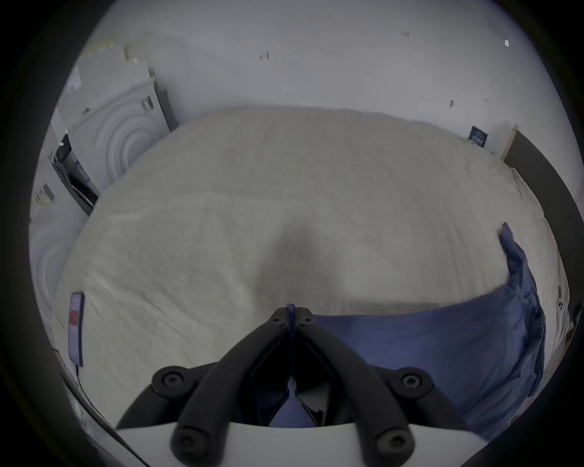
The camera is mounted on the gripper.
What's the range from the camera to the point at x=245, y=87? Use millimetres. Its depth is about 637 millimetres.
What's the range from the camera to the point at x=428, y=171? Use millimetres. Its depth is about 313 millimetres.
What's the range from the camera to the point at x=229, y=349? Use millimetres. Its depth is about 146 millimetres.
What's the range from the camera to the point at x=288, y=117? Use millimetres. Its depth is about 512 millimetres.
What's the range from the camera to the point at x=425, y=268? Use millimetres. Its depth is about 184 millimetres.
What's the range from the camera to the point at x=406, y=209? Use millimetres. Its depth is about 243 millimetres.
